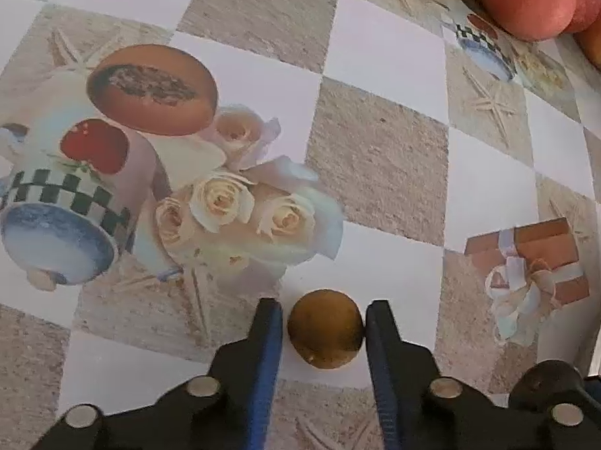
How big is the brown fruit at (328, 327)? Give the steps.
Actual size: about 2.3 cm
Endpoints: (292, 346), (360, 312)
Size in pixels = sqrt((360 - 292)^2 + (346 - 312)^2) = 76 px
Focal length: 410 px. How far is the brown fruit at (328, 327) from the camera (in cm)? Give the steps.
Depth = focal length * actual size / size in pixels = 410 * 2.3 / 76 = 12.4 cm
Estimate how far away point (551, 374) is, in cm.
10.8
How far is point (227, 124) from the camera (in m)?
0.148
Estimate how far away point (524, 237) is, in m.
0.188
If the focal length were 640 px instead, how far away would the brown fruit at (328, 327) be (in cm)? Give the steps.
Depth = focal length * actual size / size in pixels = 640 * 2.3 / 76 = 19.4 cm
